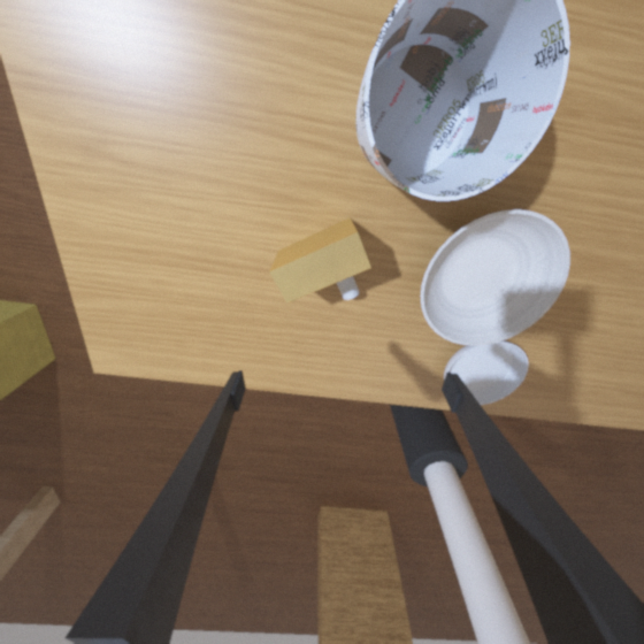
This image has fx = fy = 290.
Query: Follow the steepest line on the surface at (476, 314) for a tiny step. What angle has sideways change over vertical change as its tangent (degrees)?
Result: 58
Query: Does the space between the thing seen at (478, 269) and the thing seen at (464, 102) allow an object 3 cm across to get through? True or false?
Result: true
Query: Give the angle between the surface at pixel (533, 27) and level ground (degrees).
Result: 88
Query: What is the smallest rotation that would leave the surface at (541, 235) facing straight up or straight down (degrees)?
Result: 52
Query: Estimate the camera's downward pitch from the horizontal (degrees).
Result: 61
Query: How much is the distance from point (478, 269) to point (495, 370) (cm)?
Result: 15
